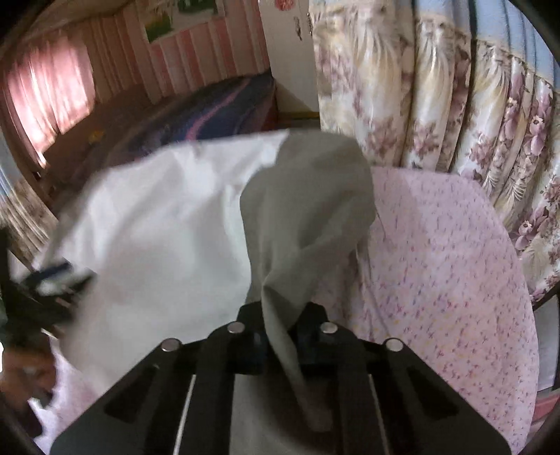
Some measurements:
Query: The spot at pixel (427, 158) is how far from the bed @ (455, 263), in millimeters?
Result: 182
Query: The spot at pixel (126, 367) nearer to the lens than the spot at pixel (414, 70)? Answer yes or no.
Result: yes
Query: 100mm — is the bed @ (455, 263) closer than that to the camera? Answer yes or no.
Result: no
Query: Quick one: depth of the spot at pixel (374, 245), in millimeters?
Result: 201
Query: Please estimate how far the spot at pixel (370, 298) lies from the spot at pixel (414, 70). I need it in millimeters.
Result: 294
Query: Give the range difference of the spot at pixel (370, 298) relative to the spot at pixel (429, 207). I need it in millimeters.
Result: -53
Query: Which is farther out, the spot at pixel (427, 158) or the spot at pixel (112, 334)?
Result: spot at pixel (427, 158)
